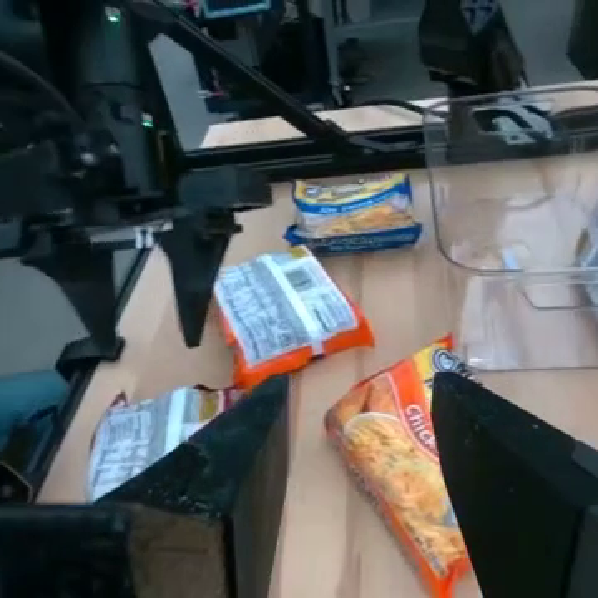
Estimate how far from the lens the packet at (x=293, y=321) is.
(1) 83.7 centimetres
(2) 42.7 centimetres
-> 2
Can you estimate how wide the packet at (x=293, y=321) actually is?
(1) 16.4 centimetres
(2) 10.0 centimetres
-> 2
